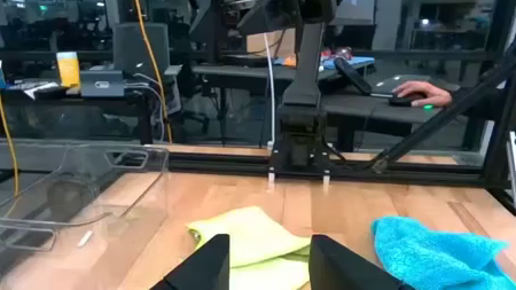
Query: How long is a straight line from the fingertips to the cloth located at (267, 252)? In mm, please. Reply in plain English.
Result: From the fingertips, the distance to the cloth located at (267, 252) comes to 380 millimeters.
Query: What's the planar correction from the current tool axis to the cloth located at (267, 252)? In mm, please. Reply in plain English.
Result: Aligning the claw with the cloth located at (267, 252) in gripper coordinates takes 25 millimeters to the right and 188 millimeters down.
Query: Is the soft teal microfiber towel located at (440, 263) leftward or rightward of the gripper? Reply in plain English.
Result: With the gripper as reference, the soft teal microfiber towel located at (440, 263) sits to the right.
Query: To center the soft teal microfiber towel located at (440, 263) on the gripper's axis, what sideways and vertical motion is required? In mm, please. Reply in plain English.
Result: Aligning the claw with the soft teal microfiber towel located at (440, 263) in the gripper frame takes 211 millimeters to the right and 161 millimeters down.
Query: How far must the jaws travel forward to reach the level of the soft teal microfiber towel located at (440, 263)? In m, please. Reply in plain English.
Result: The approach-axis offset between the TCP and the soft teal microfiber towel located at (440, 263) is 0.259 meters.
